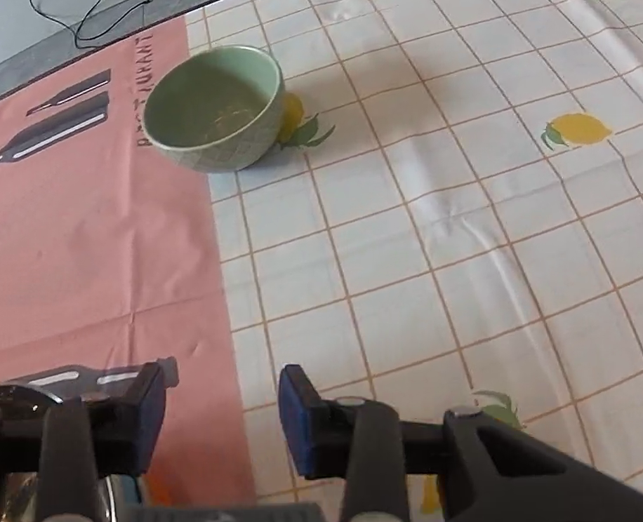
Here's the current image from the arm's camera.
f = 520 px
What's the distance to the spot at pixel [515, 360] from the camera position?

0.254 metres

From where this photo was taken, how far away is the spot at pixel [123, 177]?

0.372 metres

How far away from the viewer does the spot at pixel [34, 50] sit?

1.307 metres

Estimate the true distance between the spot at pixel [34, 50] and the spot at pixel [540, 400].

1.589 metres

Which sits closer to the camera, the spot at pixel [438, 357] or the spot at pixel [423, 0], in this frame?

The spot at pixel [438, 357]

the depth at the spot at pixel [157, 97]?

0.336 metres

